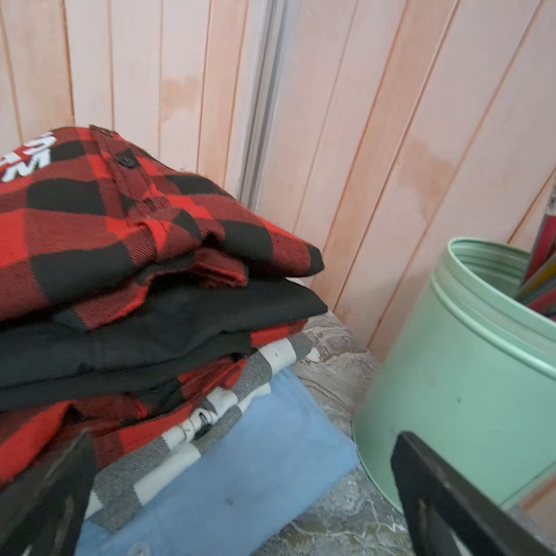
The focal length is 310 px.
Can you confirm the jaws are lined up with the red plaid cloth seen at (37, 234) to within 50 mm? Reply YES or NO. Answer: NO
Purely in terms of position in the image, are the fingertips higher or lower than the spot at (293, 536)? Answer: The fingertips are higher in the image.
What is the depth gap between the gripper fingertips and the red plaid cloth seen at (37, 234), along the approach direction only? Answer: I'd say 8 cm.
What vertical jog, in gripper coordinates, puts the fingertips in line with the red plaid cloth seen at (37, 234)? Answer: Shift 4 cm up.
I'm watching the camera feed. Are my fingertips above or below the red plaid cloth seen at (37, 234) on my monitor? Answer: In the image, the fingertips are below the red plaid cloth seen at (37, 234).
